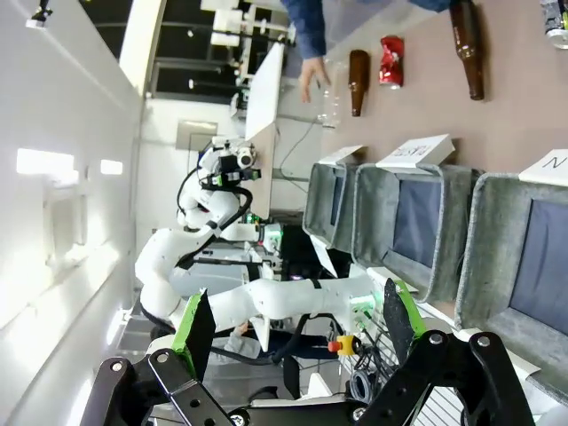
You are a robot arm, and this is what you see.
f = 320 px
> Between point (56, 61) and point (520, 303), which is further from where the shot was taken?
point (56, 61)
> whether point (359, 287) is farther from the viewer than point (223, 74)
no
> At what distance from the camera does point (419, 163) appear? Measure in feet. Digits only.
1.6
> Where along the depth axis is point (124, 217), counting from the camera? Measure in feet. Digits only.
15.1
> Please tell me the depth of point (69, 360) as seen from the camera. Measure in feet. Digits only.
7.7
